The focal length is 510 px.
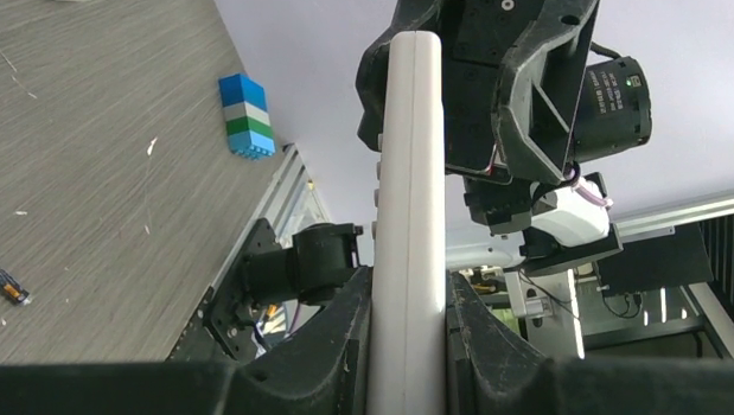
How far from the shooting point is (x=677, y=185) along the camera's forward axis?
83.2cm

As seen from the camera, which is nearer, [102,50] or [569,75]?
[569,75]

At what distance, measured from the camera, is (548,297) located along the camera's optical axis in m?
1.06

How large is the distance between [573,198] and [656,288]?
2.187 feet

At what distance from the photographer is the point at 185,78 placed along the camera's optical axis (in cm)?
62.1

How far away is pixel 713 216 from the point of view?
0.85 metres

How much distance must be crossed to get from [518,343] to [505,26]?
190 millimetres

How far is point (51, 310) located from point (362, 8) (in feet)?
1.80

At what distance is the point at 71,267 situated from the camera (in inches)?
16.11

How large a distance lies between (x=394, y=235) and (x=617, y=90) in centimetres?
23.3

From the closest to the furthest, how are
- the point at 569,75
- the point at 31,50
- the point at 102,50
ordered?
the point at 569,75 < the point at 31,50 < the point at 102,50

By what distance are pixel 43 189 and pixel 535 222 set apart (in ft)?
1.35

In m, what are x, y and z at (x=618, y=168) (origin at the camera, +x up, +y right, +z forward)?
(0.065, 0.427, 0.830)

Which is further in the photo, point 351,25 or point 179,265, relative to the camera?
point 351,25

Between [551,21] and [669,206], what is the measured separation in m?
0.80

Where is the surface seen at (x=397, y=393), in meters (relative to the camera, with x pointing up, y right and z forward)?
(-0.035, 0.006, 0.096)

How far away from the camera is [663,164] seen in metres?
0.81

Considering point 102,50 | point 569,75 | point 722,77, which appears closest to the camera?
point 569,75

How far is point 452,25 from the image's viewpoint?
246 mm

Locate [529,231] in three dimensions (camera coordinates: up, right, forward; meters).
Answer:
(-0.028, 0.188, 0.575)

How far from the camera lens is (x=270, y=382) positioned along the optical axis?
0.226 feet

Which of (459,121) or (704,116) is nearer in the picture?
(459,121)

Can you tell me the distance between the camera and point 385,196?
0.12 metres
